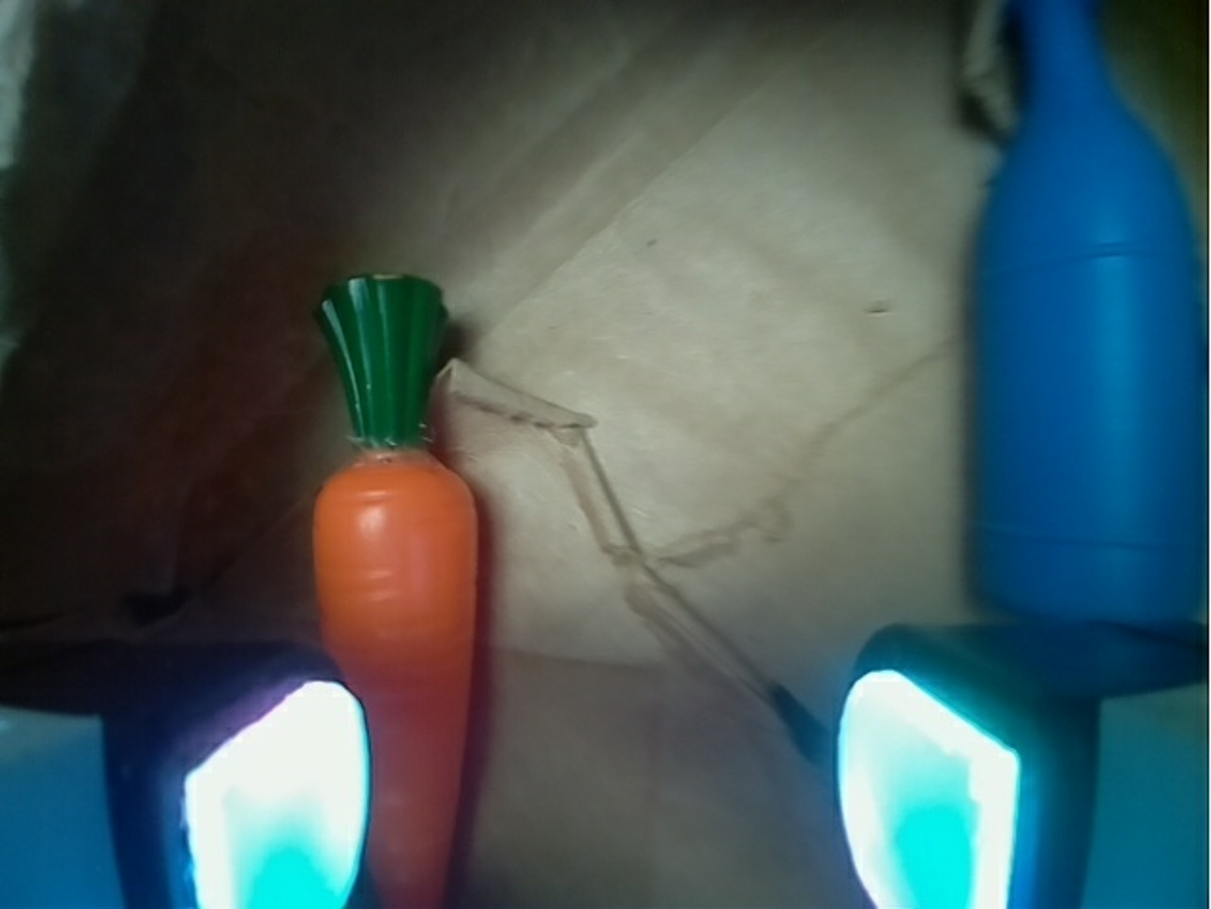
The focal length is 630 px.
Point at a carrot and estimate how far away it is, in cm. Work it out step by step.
Location: (392, 529)
Edges: (316, 592), (473, 592)
Size in pixels = 473 − 316 = 157 px
Physical size ≈ 2.8 cm
Depth = focal length × physical size / size in pixels = 630 × 2.8 / 157 = 11.2 cm
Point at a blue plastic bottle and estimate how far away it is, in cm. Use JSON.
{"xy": [1090, 332], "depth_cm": 8.7}
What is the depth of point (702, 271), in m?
0.12
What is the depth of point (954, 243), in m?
0.11
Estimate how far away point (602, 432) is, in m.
0.13
